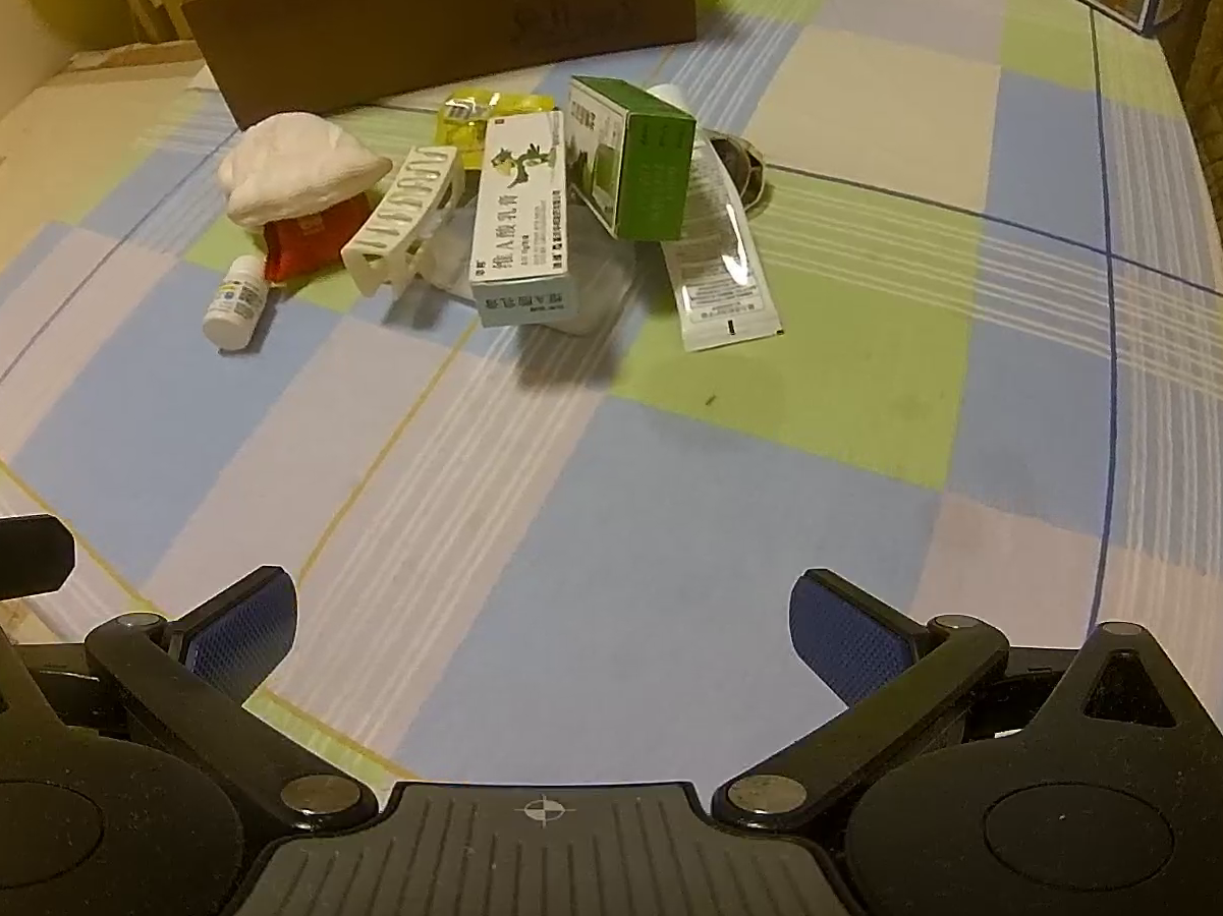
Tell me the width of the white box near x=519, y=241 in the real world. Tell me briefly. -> Width-wise, the white box near x=519, y=241 comes in at 3.8 centimeters.
